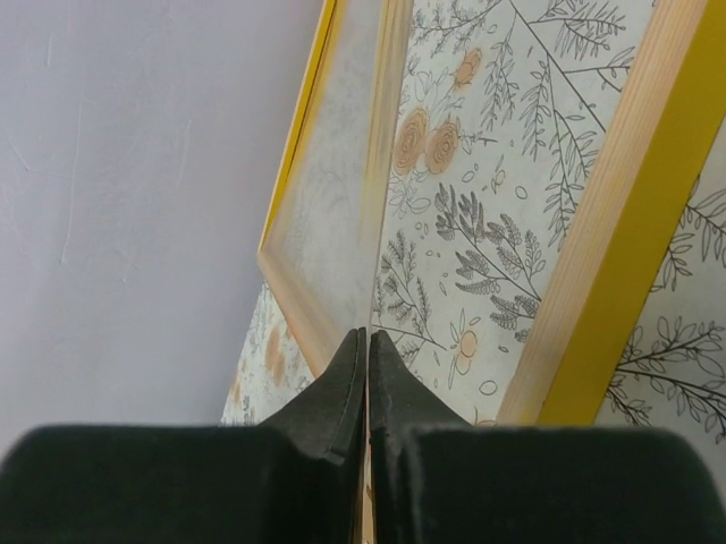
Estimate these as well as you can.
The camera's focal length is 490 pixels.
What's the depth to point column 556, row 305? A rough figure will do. 0.13 m
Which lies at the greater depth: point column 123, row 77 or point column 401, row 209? point column 123, row 77
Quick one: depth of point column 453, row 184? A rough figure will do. 0.23 m
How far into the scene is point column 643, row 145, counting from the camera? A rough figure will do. 0.11 m
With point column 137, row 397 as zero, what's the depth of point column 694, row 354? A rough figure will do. -0.54 m
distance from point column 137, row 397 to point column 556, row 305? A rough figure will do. 0.65 m
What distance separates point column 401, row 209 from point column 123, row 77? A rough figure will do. 0.37 m
